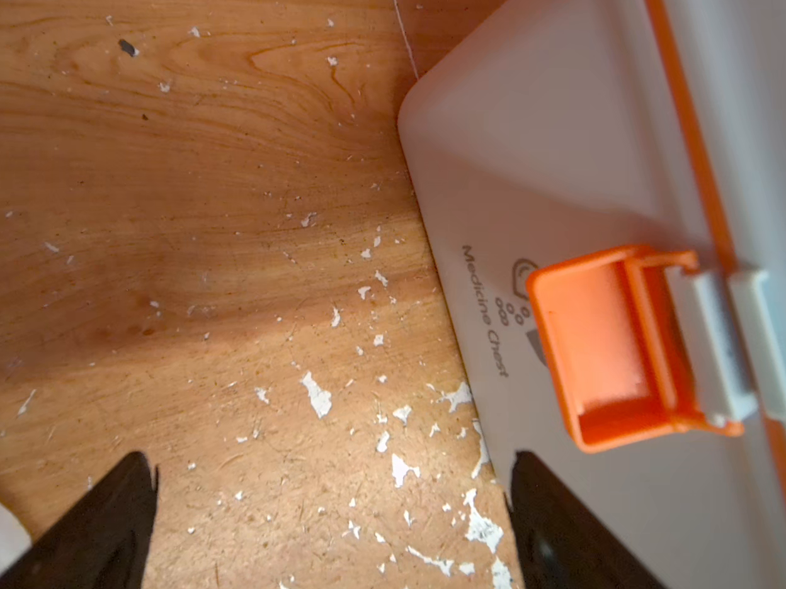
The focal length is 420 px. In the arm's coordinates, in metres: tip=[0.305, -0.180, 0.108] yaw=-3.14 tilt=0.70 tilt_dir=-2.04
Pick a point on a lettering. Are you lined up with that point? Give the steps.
Lettering: at (485, 310)
Spot straight below the gripper: (257, 391)
Offset right in the picture ≈ 0.093 m
Offset up in the picture ≈ 0.032 m
Picture right, in the arm's axes = (cos(yaw), sin(yaw)) = (cos(-3.14), sin(-3.14)) = (-1.000, -0.002)
Picture up, in the arm's axes = (-sin(yaw), cos(yaw)) = (0.002, -1.000)
Move = offset right × picture right + offset up × picture up = 0.093 × (-1.000, -0.002) + 0.032 × (0.002, -1.000) = (-0.093, -0.032) m
Goal = tip + move = (0.305, -0.180) + (-0.093, -0.032) = (0.212, -0.212) m
Distance to move = √((-0.093)² + (-0.032)²) = 0.098 m
Lined up (within 0.02 m)? 0.098 ≥ 0.02, so no
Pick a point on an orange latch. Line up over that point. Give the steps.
Orange latch: at (606, 347)
Spot straight below the gripper: (257, 391)
Offset right in the picture ≈ 0.073 m
Offset up in the picture ≈ 0.024 m
Picture right, in the arm's axes = (cos(yaw), sin(yaw)) = (cos(-3.14), sin(-3.14)) = (-1.000, -0.002)
Picture up, in the arm's axes = (-sin(yaw), cos(yaw)) = (0.002, -1.000)
Move = offset right × picture right + offset up × picture up = 0.073 × (-1.000, -0.002) + 0.024 × (0.002, -1.000) = (-0.073, -0.024) m
Goal = tip + move = (0.305, -0.180) + (-0.073, -0.024) = (0.232, -0.204) m
Distance to move = √((-0.073)² + (-0.024)²) = 0.077 m
Lined up to begin with (within 0.02 m)? 0.077 ≥ 0.02, so no
